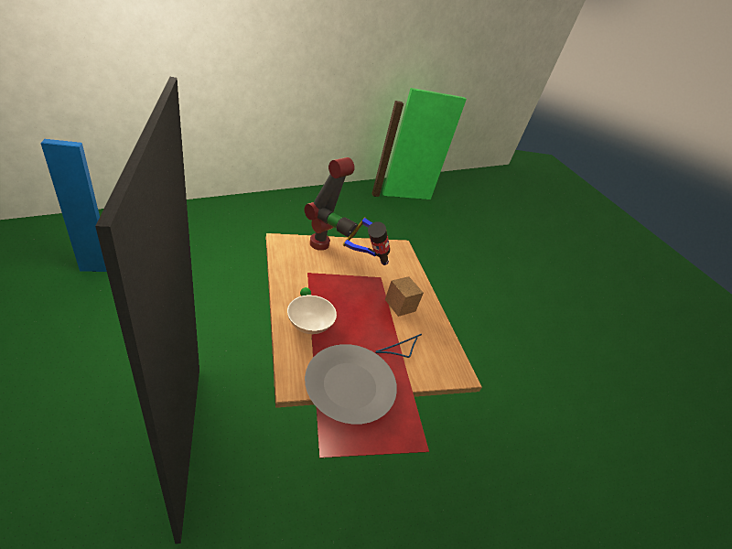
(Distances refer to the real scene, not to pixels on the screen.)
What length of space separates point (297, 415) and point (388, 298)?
3.154ft

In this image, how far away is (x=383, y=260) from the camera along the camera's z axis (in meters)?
1.45

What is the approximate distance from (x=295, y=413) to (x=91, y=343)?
1137 millimetres

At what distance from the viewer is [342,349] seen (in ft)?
3.97

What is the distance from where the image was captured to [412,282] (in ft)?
4.65

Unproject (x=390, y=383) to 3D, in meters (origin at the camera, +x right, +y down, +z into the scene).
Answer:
(0.071, 0.318, 1.152)

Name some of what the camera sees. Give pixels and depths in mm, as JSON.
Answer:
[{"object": "plate", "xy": [350, 383], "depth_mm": 1140}, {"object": "bowl", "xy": [311, 314], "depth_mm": 1314}, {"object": "box", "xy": [403, 296], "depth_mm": 1350}, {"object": "bottle", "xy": [380, 241], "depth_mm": 1299}]

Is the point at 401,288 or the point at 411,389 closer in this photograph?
the point at 411,389

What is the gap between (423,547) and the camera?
1682 mm

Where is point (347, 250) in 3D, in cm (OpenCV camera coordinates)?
(-7.8, -10.1, 165.0)

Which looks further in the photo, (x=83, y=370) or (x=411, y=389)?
(x=83, y=370)

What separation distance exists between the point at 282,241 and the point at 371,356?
0.65 metres

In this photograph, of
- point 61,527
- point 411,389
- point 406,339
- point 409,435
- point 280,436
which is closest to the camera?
point 409,435

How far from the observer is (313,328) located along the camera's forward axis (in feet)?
4.17

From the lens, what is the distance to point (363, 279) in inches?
59.90

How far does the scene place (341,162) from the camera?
53.48 inches

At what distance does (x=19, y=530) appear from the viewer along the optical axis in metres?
1.44

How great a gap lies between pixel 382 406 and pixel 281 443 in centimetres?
102.2
